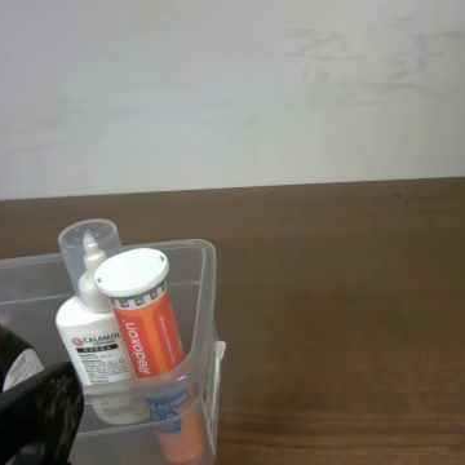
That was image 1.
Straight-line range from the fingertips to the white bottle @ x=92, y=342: 182 millimeters.
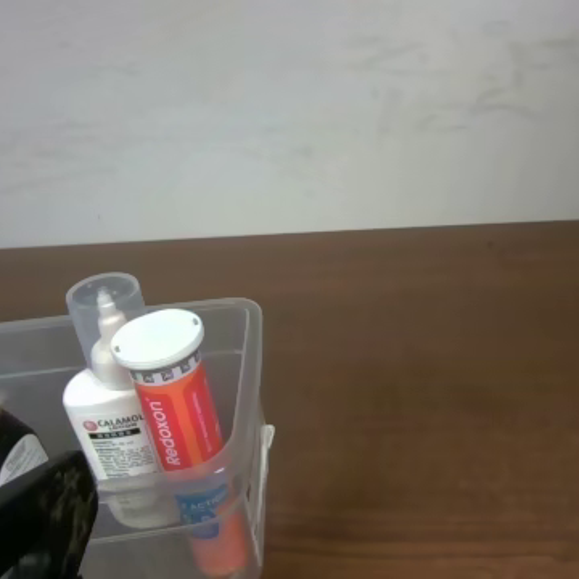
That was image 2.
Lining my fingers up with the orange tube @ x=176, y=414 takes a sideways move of 66 millimeters left.
